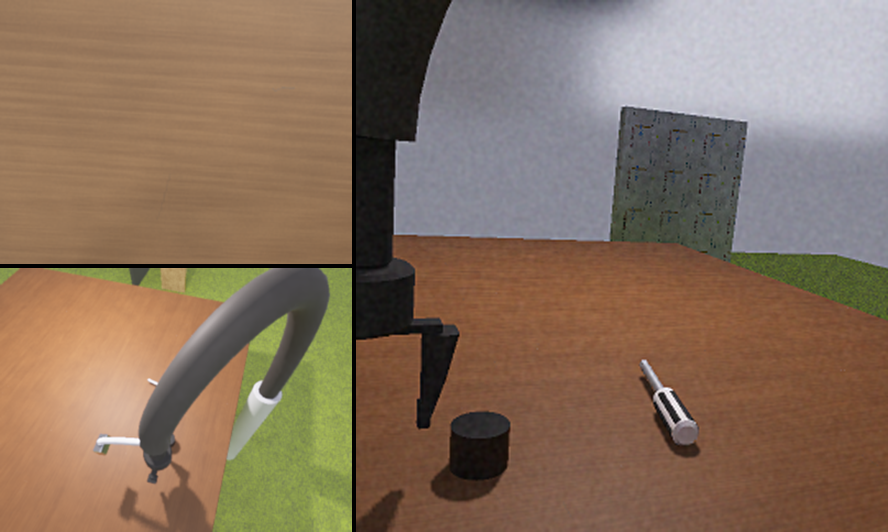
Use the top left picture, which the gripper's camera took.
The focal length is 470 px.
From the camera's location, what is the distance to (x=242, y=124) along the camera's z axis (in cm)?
13.9

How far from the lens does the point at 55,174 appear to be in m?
0.140

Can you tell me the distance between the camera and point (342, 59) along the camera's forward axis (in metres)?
0.134

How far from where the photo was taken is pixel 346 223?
158 millimetres

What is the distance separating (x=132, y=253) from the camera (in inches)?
6.11

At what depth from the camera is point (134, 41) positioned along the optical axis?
126mm

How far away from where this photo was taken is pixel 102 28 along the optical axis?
0.123 metres

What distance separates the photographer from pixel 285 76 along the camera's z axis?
0.440 feet

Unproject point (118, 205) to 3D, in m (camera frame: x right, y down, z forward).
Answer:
(-0.018, 0.023, 0.147)

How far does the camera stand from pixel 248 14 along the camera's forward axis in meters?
0.126
